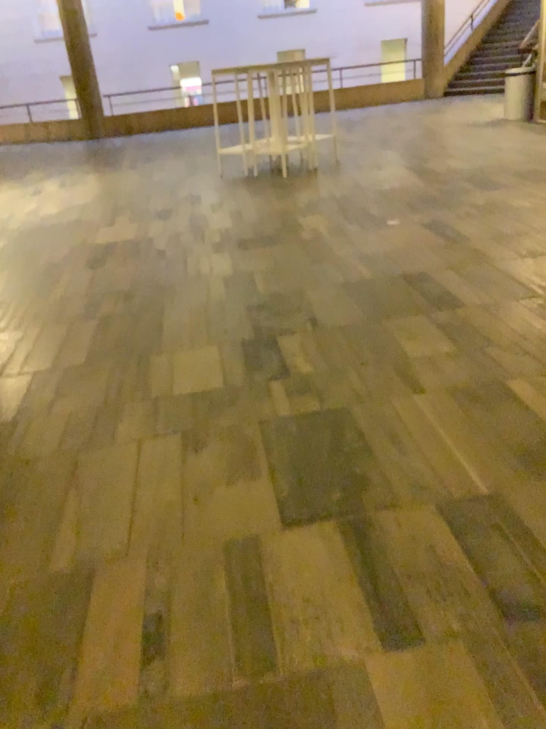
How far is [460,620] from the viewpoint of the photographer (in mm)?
1393

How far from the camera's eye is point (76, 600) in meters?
1.57

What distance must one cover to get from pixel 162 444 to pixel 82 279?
2.25 m

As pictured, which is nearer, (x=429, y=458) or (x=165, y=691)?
(x=165, y=691)

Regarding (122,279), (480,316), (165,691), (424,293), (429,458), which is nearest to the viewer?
(165,691)

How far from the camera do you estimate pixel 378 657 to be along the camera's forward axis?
4.35 feet

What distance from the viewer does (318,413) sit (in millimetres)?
2285

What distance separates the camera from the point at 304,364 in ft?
8.72

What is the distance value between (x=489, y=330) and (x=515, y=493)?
115 centimetres

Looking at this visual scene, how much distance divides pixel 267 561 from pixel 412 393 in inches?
39.0

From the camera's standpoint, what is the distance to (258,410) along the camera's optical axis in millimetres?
2357

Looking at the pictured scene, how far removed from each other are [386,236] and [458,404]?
2.37 m

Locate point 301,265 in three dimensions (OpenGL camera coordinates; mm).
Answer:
(193, 595, -3967)

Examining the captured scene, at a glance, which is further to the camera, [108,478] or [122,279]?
[122,279]

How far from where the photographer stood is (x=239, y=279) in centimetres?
382

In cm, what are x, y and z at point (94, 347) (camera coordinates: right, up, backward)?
(-89, 5, -304)

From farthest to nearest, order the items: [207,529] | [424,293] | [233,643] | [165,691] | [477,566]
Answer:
[424,293] > [207,529] > [477,566] > [233,643] > [165,691]

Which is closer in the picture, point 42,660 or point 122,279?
point 42,660

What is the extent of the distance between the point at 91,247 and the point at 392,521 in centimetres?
383

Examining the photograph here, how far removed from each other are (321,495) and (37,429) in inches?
47.0

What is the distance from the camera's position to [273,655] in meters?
1.36

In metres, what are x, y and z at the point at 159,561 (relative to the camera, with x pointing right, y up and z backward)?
(-0.31, -0.56, -1.67)

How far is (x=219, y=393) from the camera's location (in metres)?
2.51
